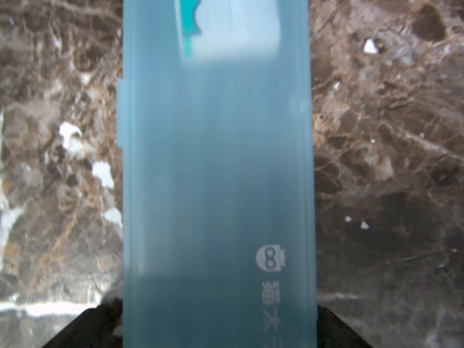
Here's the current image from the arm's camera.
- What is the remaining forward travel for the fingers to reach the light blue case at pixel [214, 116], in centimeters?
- About 3.9 centimeters.
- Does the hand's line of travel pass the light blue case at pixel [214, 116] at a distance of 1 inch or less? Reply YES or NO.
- NO.
